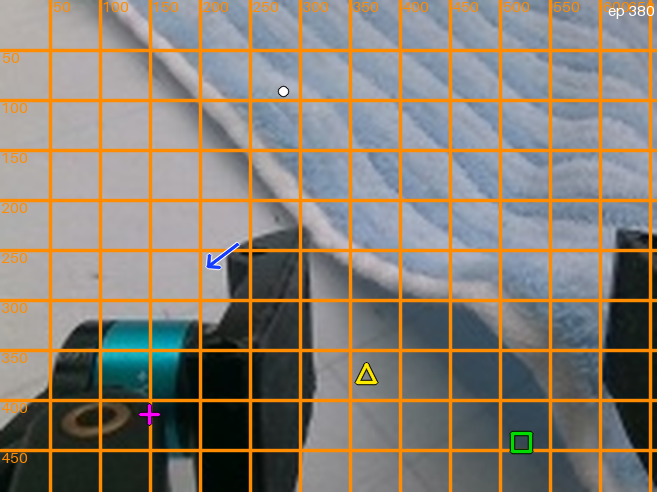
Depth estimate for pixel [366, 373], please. approx. 0.141 metres
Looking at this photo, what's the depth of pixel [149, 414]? approx. 0.069 metres
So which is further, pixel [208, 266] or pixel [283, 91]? pixel [283, 91]
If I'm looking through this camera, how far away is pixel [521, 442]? approx. 0.135 metres
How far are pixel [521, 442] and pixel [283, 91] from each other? approx. 0.103 metres
